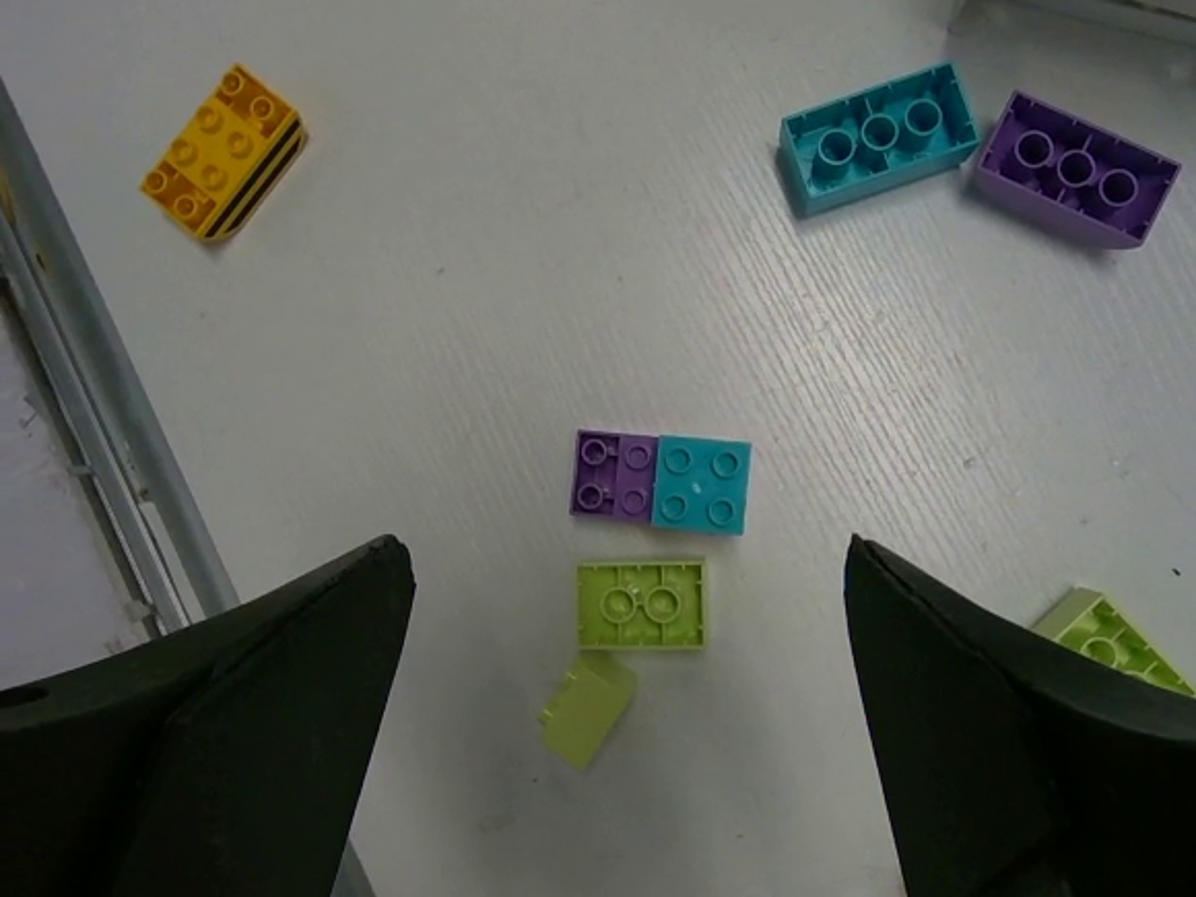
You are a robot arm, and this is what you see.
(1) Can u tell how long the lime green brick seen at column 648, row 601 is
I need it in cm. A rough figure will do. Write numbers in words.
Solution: five centimetres
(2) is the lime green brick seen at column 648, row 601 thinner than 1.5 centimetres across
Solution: no
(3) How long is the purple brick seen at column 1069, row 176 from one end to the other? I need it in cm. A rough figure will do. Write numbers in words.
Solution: six centimetres
